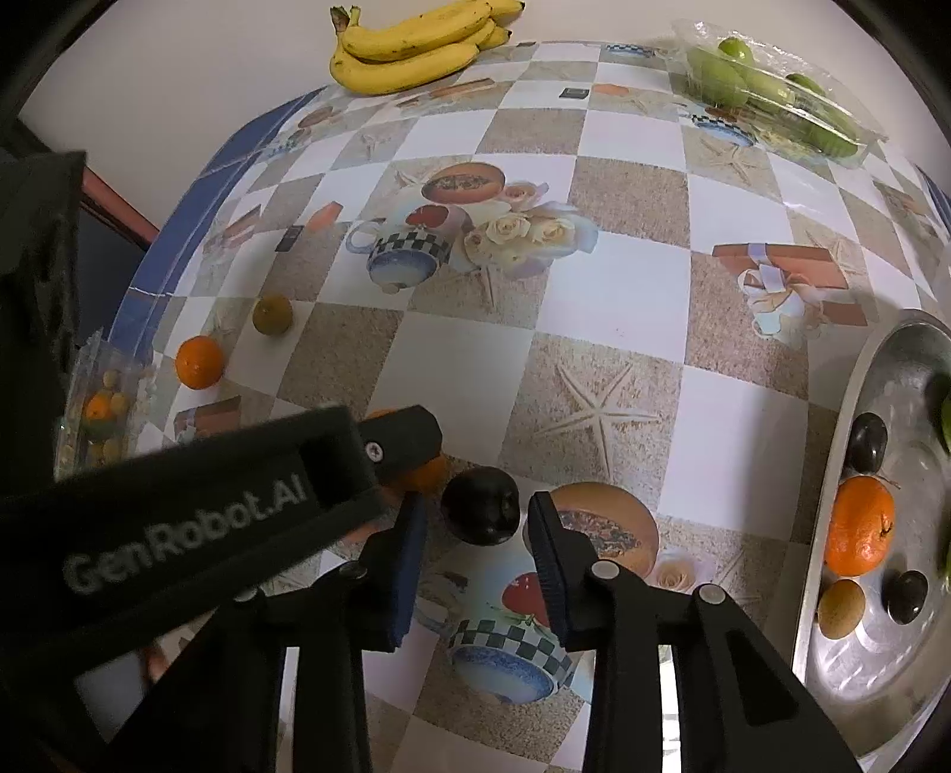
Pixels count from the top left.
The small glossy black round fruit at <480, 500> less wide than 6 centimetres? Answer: yes
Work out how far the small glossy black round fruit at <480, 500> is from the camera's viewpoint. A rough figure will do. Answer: 12 centimetres
